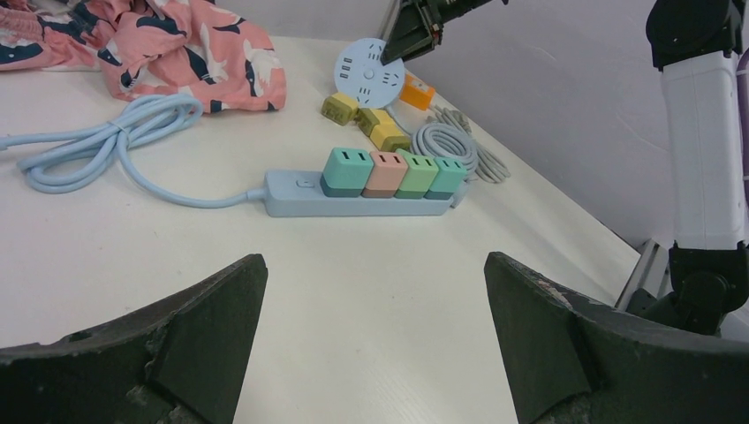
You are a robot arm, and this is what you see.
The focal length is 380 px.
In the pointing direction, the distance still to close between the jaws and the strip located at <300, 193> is 173 mm.
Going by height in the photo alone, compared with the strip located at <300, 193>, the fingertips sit lower.
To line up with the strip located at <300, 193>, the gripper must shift left.
